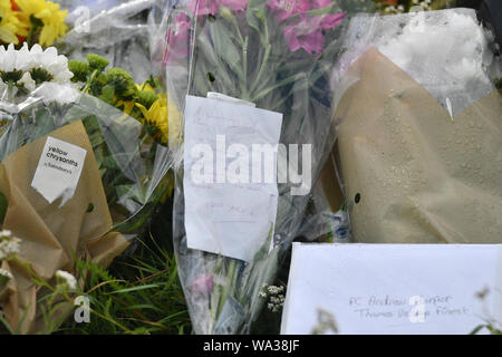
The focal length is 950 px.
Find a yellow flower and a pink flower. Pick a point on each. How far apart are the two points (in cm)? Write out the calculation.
Yellow flower: pixel (163, 118), depth ≈ 126.7 cm
Pink flower: pixel (177, 39), depth ≈ 123.0 cm
Gap in the image plane ≈ 10.3 cm
Depth gap = 126.7 − 123.0 = 3.7 cm
Total distance = √(gap in the image plane² + depth gap²) = √(10.3² + 3.7²) = 10.9 cm
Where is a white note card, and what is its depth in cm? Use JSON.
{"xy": [229, 176], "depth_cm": 117.7}
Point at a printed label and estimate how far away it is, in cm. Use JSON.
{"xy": [58, 170], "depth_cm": 115.7}
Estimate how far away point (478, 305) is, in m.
1.10
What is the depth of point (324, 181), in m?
1.29
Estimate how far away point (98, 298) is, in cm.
117.8
